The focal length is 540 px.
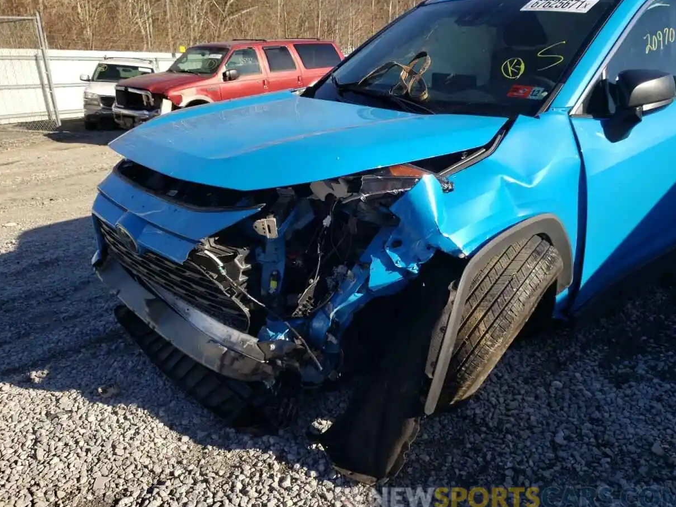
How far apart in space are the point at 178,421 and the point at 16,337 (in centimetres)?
143

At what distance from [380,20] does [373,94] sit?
34794 mm

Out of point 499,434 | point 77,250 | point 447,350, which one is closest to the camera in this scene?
point 447,350

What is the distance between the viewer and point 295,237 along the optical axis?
7.21ft

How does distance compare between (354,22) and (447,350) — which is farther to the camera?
(354,22)

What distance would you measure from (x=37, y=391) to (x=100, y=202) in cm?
104

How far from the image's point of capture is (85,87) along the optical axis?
1311 centimetres

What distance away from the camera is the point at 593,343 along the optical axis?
10.1ft

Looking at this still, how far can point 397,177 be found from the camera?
2.03 meters

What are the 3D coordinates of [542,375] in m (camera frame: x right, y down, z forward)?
(1.07, 0.64, 2.81)

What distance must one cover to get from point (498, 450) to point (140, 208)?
6.17 feet

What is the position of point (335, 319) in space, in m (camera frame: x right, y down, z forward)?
(-0.01, 0.25, 2.01)

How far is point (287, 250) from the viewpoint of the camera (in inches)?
85.9

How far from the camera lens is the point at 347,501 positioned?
2.12 meters

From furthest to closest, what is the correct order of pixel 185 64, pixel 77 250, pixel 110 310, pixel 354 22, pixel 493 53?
pixel 354 22 → pixel 185 64 → pixel 77 250 → pixel 110 310 → pixel 493 53

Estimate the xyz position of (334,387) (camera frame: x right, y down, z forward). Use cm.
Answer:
(-1, 60, 243)

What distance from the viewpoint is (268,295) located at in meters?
2.14

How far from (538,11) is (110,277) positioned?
2.64 meters

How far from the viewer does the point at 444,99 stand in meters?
2.79

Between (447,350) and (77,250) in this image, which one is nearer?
(447,350)

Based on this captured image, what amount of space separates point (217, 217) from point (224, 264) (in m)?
0.18

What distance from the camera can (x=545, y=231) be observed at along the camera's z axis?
89.4 inches

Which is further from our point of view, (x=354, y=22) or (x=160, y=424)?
(x=354, y=22)
